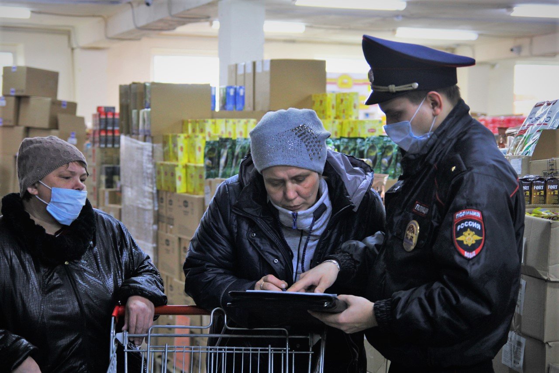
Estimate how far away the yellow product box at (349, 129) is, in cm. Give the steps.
Edge pixels: (350, 119), (350, 137)
Physical span ≈ 16.9 cm
Apparent span = 137 - 119 = 18 px
Focal length ≈ 630 px
Depth = focal length * physical span / apparent span = 630 * 16.9 / 18 = 591.5 cm
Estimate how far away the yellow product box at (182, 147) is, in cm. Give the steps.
Edge pixels: (182, 133), (182, 163)
Physical span ≈ 27.1 cm
Apparent span = 163 - 133 = 30 px
Depth = focal length * physical span / apparent span = 630 * 27.1 / 30 = 569.1 cm
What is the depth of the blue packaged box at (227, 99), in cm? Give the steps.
Edge pixels: (227, 85), (227, 110)
Physical span ≈ 25.6 cm
Apparent span = 110 - 85 = 25 px
Depth = focal length * physical span / apparent span = 630 * 25.6 / 25 = 645.1 cm
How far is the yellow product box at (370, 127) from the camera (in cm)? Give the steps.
Edge pixels: (358, 128), (383, 128)
Physical span ≈ 22.6 cm
Apparent span = 383 - 358 = 25 px
Depth = focal length * physical span / apparent span = 630 * 22.6 / 25 = 569.5 cm
